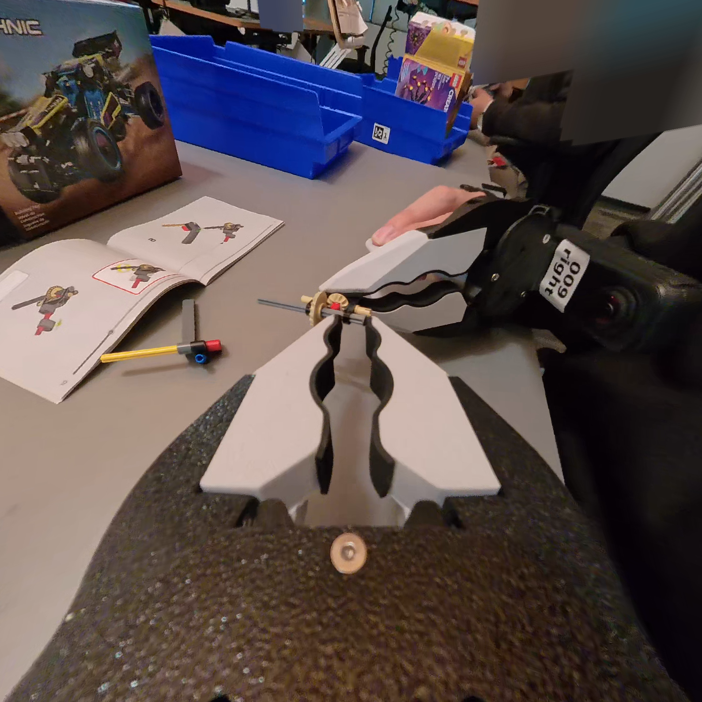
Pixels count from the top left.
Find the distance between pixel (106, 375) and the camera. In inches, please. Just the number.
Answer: 7.3
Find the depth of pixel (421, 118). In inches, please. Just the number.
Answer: 23.6
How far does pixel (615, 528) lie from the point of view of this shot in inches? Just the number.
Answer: 7.3
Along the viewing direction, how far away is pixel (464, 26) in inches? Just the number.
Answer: 21.4
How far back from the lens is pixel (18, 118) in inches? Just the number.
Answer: 8.6
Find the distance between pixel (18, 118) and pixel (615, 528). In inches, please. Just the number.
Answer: 19.8
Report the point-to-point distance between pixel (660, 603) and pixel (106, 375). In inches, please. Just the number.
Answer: 13.6
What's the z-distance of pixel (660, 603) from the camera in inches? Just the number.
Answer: 6.3
